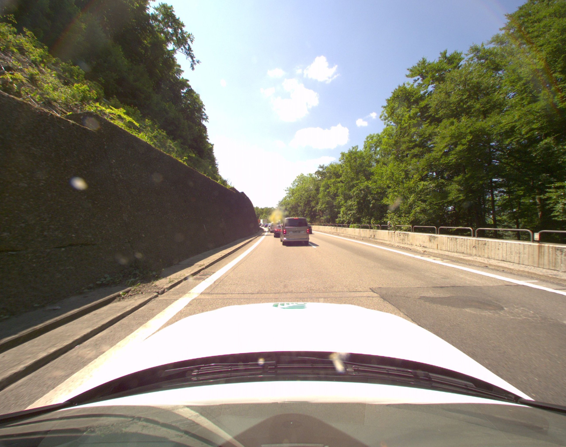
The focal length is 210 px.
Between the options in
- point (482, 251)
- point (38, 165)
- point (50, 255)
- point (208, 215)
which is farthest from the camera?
point (208, 215)

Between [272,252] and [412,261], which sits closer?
[412,261]

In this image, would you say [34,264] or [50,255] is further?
[50,255]

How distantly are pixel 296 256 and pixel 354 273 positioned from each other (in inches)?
146

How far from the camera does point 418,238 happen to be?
11923 millimetres

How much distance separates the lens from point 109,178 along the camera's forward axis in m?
5.67

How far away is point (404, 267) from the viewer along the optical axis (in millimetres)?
7063

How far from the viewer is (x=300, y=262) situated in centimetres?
822

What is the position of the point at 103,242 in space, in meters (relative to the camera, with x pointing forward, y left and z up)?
(4.86, 4.20, -0.47)

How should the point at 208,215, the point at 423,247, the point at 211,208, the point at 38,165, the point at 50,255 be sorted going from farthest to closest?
the point at 211,208
the point at 208,215
the point at 423,247
the point at 38,165
the point at 50,255

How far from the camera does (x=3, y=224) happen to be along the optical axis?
3.22 m

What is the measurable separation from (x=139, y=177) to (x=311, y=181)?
5695 centimetres

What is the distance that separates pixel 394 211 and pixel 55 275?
28231 millimetres

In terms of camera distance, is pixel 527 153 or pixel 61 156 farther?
pixel 527 153

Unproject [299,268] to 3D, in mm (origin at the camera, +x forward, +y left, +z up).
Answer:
(7087, -409, -1536)

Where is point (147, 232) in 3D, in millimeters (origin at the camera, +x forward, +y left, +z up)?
(6496, 4284, -302)

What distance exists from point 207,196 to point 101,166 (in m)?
7.96

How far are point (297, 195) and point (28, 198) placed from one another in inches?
2776

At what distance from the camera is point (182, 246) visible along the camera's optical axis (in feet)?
27.3

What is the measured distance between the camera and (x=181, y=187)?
1005 cm

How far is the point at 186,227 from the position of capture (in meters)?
9.16

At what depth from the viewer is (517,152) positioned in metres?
12.3

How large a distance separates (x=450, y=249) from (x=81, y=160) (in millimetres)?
13361
